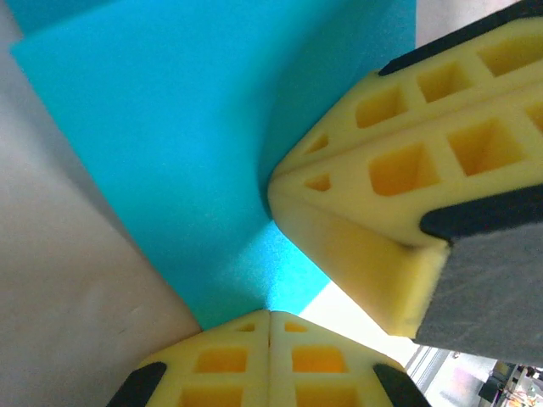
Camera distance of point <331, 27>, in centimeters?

7.3 centimeters

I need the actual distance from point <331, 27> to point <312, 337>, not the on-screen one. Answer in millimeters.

69 millimeters

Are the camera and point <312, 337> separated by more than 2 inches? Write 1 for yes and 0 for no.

1

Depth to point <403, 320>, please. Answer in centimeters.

6.1 centimeters

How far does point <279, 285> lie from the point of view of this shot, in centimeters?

9.3 centimeters

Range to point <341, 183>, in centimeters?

6.0 centimeters

